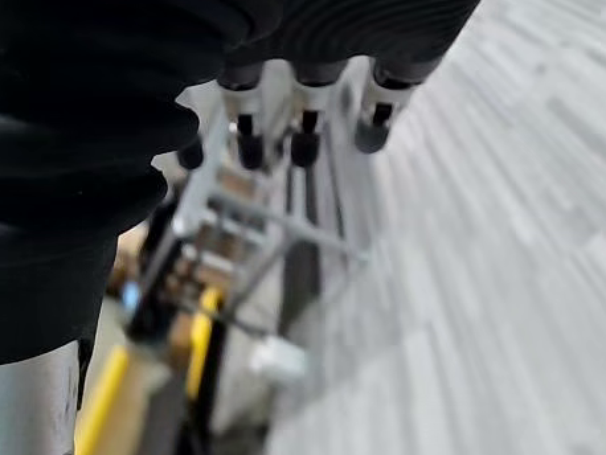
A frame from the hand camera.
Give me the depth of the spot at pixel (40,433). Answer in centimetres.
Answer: approximately 7.1 centimetres
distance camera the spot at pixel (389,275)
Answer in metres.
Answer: approximately 1.253 metres
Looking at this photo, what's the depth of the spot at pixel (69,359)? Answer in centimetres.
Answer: approximately 7.1 centimetres
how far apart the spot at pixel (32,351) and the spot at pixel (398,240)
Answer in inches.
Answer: approximately 49.7 inches
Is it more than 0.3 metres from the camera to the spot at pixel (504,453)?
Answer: yes
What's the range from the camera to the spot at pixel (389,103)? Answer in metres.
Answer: approximately 0.135 metres
